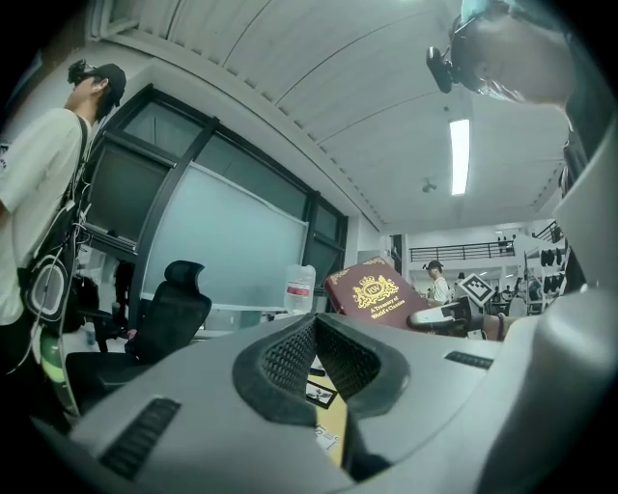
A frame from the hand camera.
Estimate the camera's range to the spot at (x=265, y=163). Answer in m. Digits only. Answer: 1.69
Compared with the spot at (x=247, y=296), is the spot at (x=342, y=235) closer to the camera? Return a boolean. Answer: False
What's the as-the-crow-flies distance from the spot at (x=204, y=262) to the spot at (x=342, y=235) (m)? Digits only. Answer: 2.27
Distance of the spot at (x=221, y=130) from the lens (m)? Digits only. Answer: 1.22
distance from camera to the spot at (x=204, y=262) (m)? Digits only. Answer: 1.14
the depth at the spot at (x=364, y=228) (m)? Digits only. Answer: 2.77
